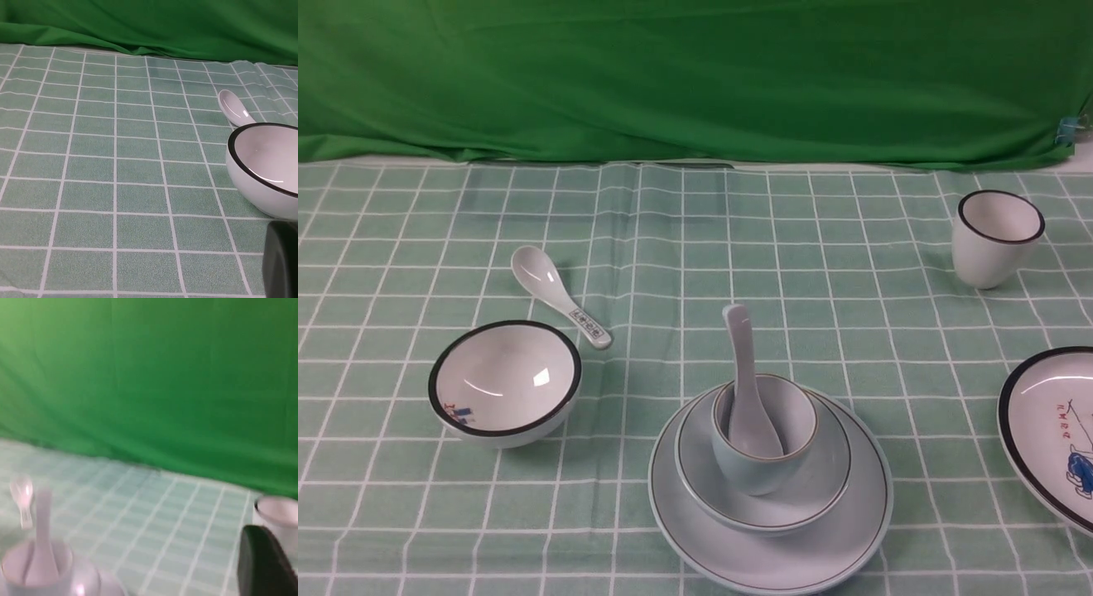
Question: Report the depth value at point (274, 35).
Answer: Approximately 0.601 metres.

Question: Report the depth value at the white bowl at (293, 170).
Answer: Approximately 0.355 metres.

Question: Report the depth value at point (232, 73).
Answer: Approximately 0.578 metres.

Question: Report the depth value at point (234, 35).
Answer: Approximately 0.598 metres.

